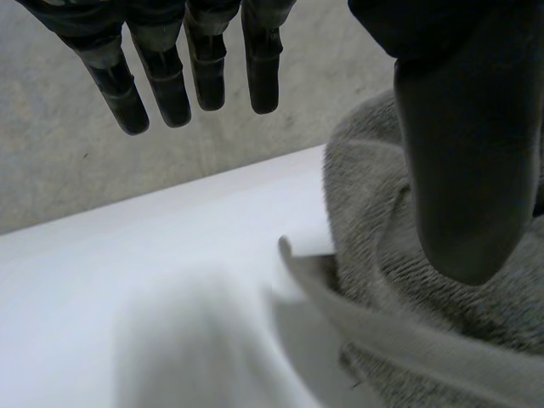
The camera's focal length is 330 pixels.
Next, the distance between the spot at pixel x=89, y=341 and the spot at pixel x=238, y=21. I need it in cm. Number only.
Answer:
61.0
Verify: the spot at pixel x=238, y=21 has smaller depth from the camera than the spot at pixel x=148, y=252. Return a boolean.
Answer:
false
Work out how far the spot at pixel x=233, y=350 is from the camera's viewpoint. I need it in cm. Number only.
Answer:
26.0
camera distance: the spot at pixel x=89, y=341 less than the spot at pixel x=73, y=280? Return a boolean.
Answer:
true
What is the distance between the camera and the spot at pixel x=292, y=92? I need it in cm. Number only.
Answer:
74.5
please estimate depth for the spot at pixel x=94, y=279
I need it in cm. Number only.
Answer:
38.6
